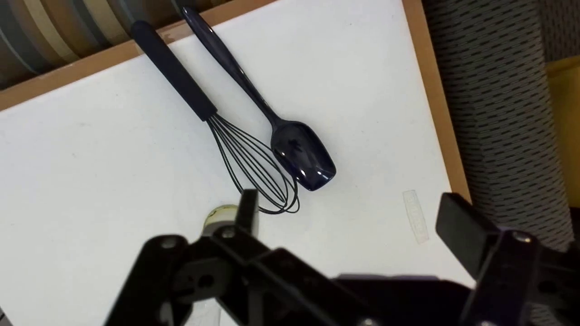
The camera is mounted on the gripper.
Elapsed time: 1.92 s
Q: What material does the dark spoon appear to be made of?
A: The dark spoon appears to be made of glossy plastic.
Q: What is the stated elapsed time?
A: The stated elapsed time is 1.92 seconds.
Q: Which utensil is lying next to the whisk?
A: A dark spoon is lying next to the whisk.
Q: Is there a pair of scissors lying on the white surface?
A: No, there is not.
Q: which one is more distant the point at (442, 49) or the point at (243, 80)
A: point at (442, 49)
